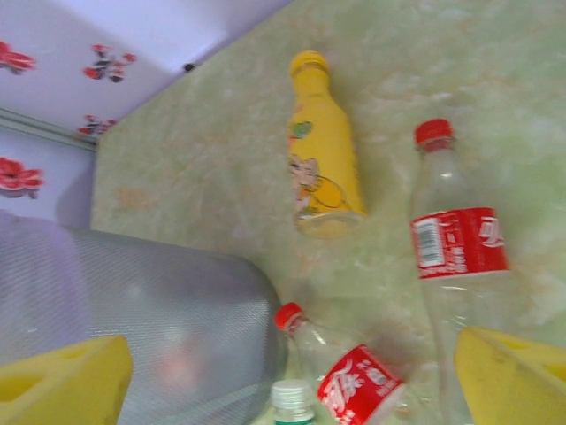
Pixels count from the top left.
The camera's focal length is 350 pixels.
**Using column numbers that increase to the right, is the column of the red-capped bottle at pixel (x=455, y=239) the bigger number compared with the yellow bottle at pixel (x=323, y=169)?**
Yes.

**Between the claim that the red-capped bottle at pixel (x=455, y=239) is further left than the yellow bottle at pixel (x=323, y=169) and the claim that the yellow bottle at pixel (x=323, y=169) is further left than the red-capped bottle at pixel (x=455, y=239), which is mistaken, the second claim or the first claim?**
The first claim.

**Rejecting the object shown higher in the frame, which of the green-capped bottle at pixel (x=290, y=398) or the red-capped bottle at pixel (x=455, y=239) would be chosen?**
The green-capped bottle.

